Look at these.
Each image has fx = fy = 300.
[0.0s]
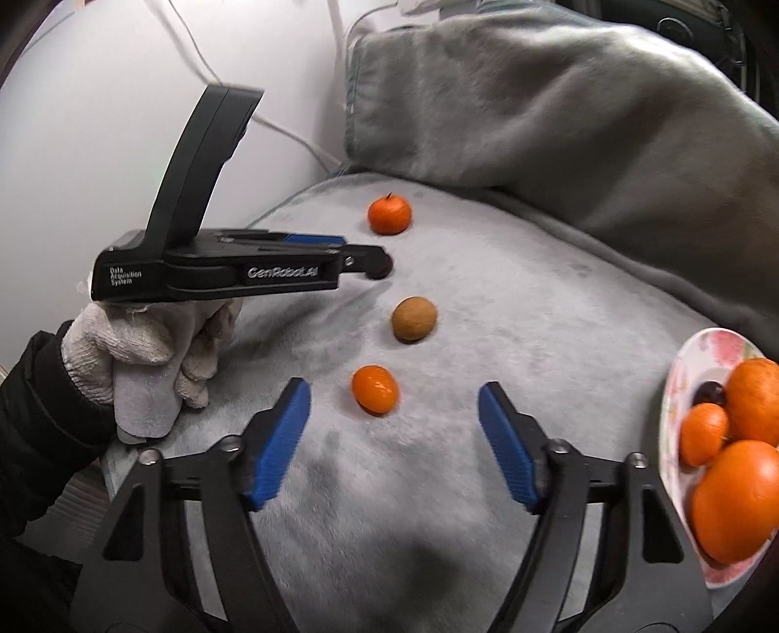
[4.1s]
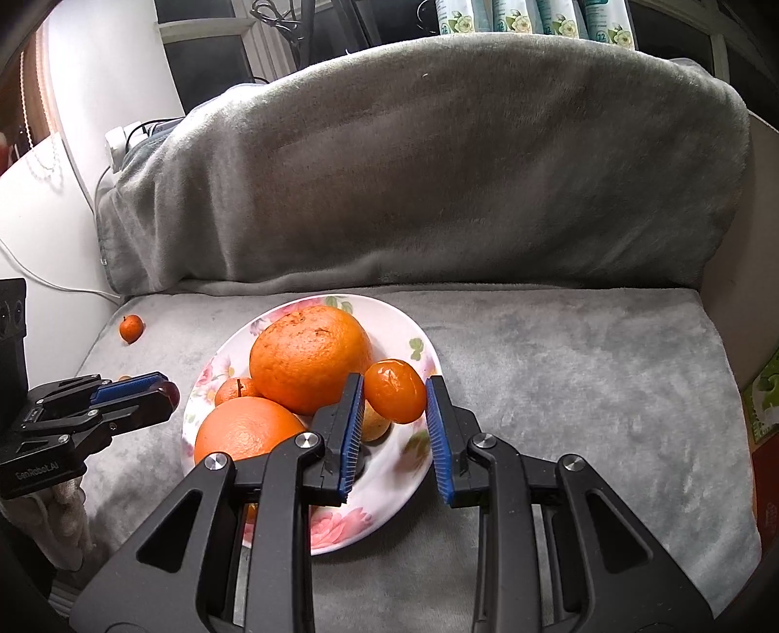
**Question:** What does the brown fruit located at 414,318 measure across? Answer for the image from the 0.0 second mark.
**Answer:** Maybe 3.2 centimeters.

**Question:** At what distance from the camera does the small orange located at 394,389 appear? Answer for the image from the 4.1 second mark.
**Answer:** 11.2 centimeters, roughly.

